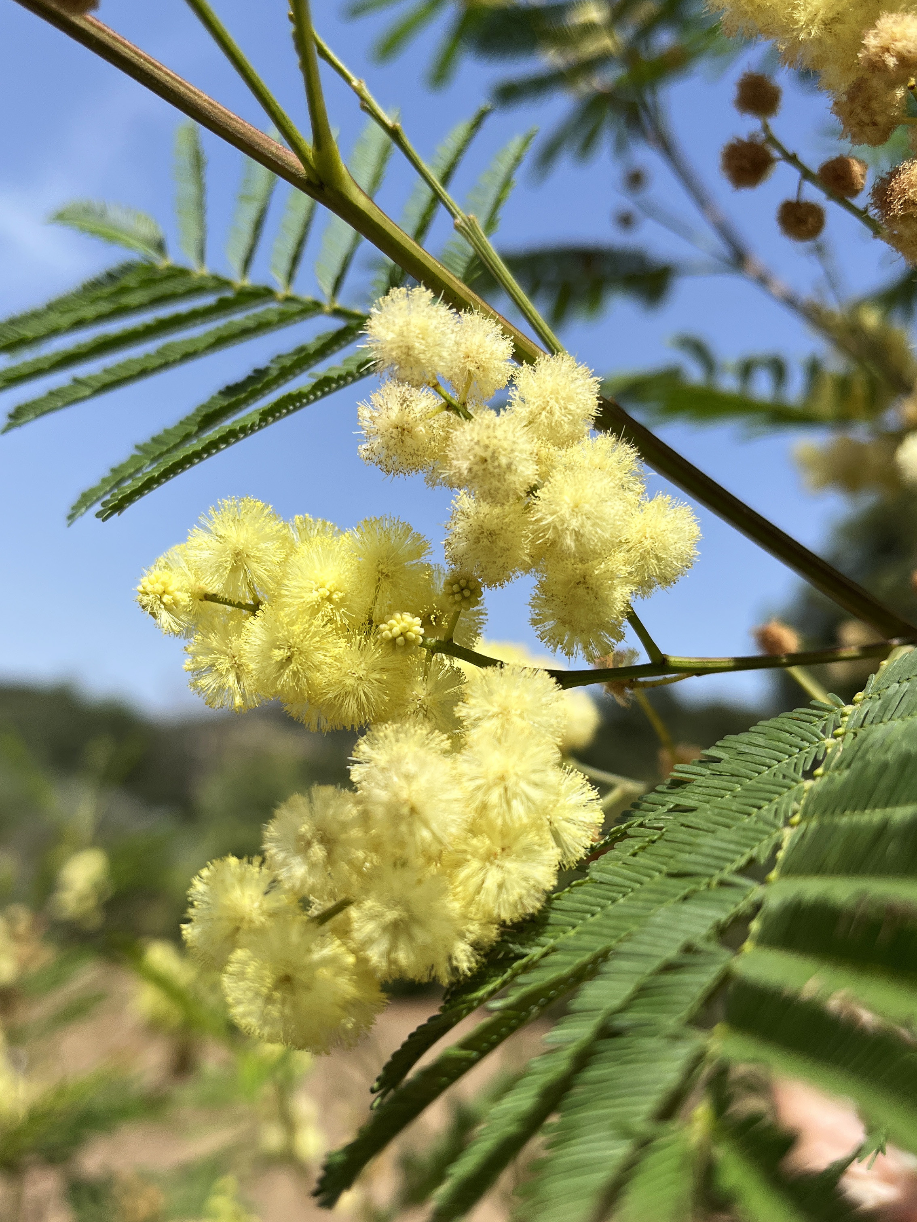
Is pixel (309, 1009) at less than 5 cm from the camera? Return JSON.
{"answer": false}
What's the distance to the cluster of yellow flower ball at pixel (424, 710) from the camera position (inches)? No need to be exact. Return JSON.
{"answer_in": 3}
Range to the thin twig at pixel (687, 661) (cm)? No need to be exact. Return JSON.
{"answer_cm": 8}
